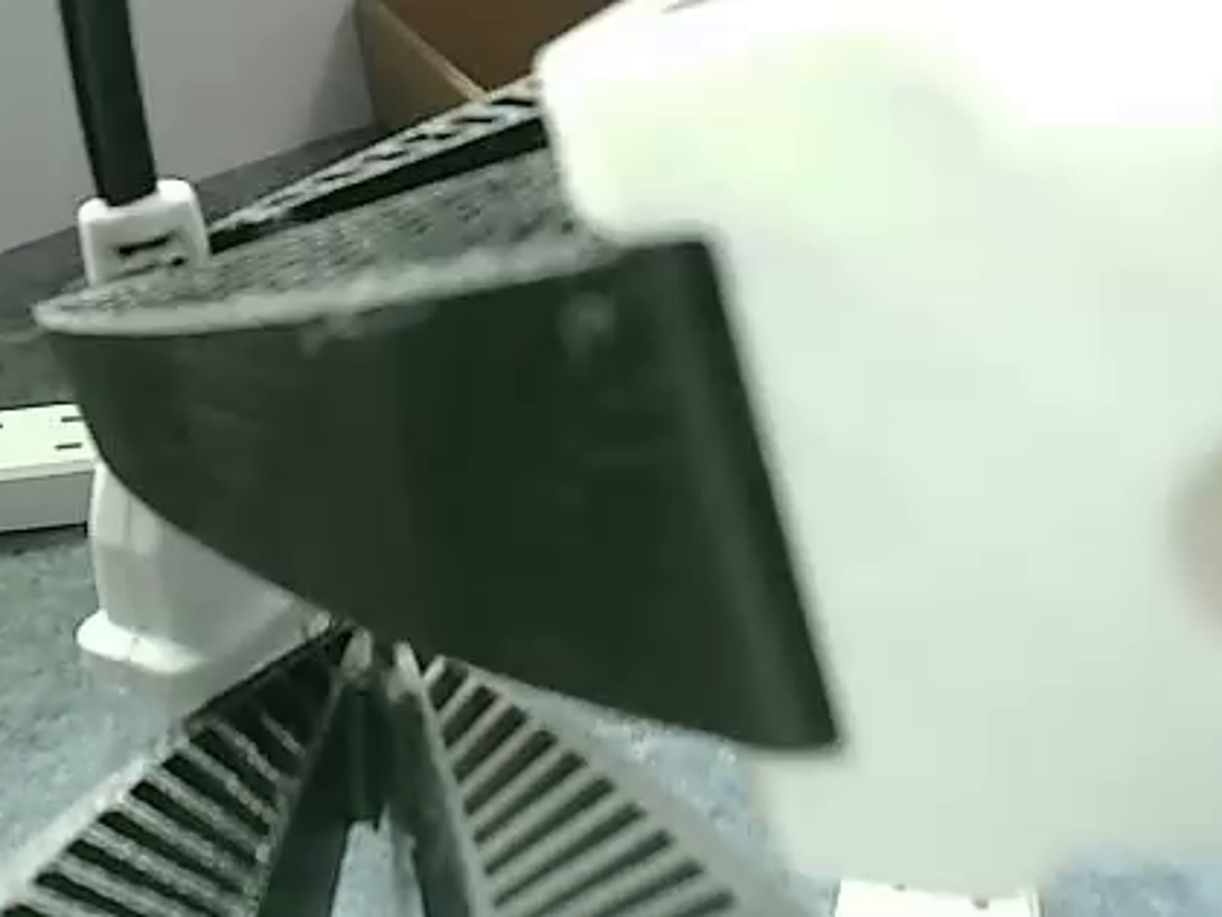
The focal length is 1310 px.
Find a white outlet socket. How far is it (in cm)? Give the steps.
Position in the image: (18, 473)
Edge pixels: (14, 408), (26, 527)
Span in the image = √((26 − 14)² + (527 − 408)²) = 120 px
Actual span ≈ 3.2 cm
Distance = focal length × actual span ÷ span in the image = 1310 × 3.2 ÷ 120 = 34.9 cm
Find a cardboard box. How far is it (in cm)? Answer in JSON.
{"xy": [464, 13], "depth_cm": 49.3}
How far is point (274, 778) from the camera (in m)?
0.107
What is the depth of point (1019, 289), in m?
0.041
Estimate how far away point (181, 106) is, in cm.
46.8
